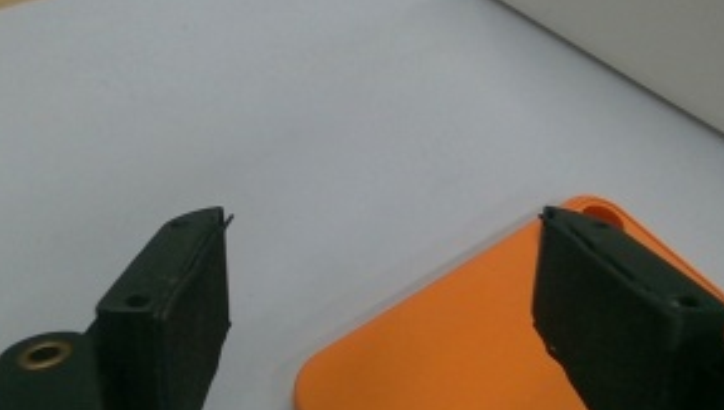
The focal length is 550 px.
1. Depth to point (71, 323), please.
Maybe 17.2 centimetres.
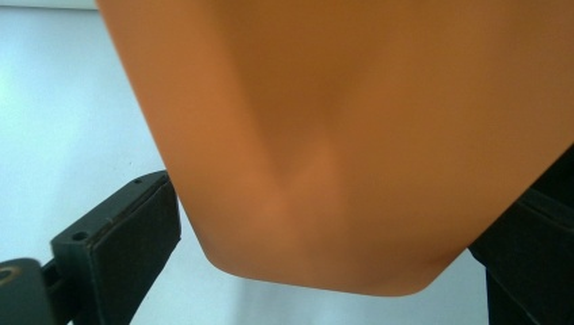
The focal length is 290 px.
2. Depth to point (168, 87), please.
Maybe 4.9 centimetres.
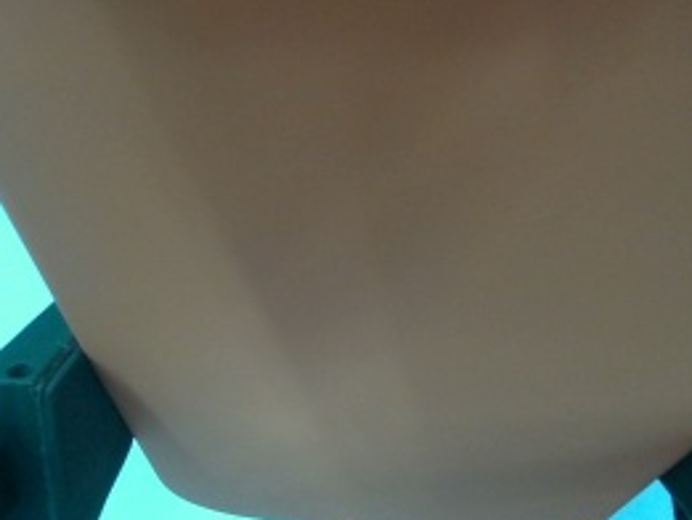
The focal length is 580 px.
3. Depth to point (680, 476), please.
Maybe 7.5 centimetres.
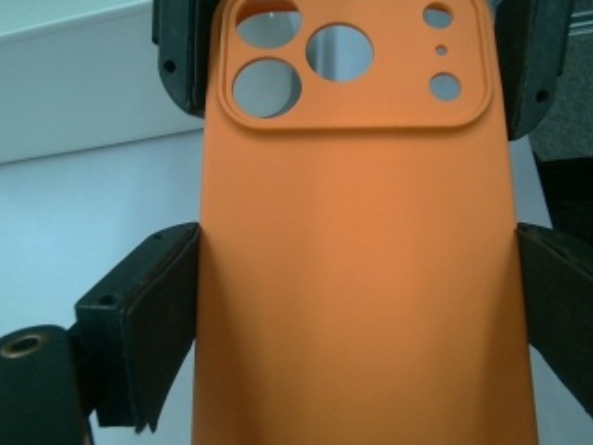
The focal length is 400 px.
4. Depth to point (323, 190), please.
Maybe 8.7 centimetres.
